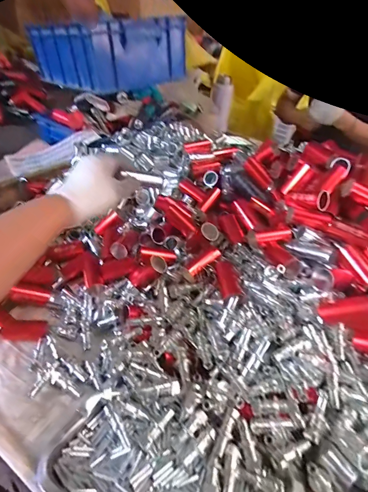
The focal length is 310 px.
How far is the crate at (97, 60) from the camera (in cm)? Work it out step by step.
Endpoints: (37, 64), (184, 46)
True size ≈ 39.1 cm
Apparent size = √((184 - 37)² + (64 - 46)²) = 148 px
Depth = focal length · true size / apparent size = 310 · 39.1 / 148 = 81.9 cm
